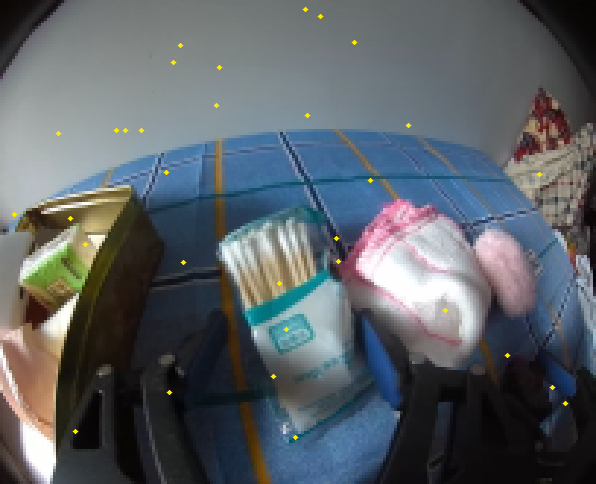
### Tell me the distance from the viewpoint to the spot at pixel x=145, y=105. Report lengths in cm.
18.7

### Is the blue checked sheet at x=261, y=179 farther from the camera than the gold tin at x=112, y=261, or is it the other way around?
blue checked sheet

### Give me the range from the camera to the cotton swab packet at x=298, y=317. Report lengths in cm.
9.6

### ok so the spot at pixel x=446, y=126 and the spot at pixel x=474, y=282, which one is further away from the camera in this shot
spot at pixel x=446, y=126

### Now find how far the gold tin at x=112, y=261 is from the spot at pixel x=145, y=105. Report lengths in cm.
22.1

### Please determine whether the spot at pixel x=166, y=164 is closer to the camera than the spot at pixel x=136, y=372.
no

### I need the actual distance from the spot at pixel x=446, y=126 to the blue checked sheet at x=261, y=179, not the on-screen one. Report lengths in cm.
37.3

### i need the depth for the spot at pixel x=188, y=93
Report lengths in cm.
19.6

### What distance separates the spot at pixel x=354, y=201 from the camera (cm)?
18.5

